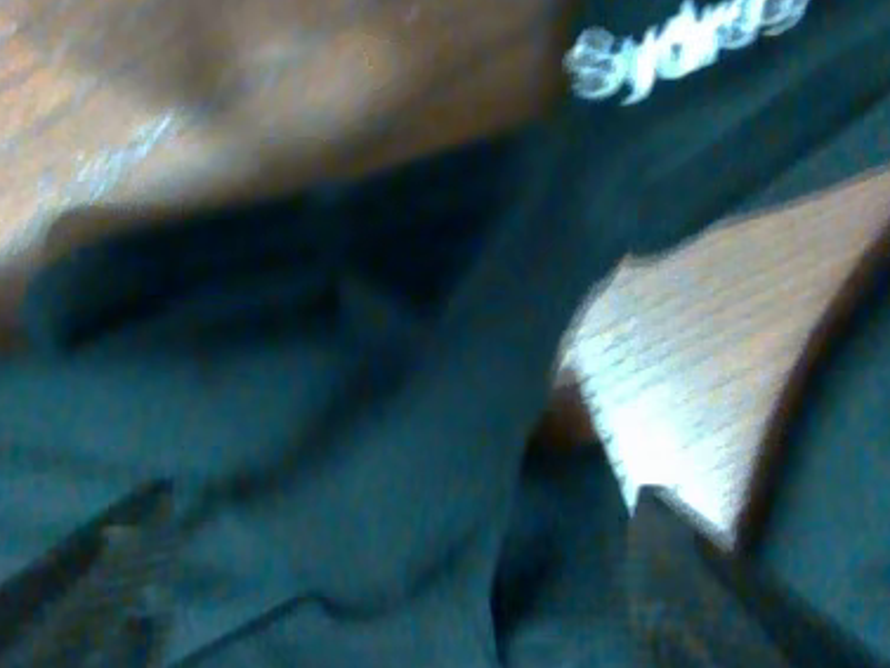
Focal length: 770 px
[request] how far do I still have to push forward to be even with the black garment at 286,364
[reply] about 4.6 cm
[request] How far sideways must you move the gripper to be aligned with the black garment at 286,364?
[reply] left: 2.1 cm
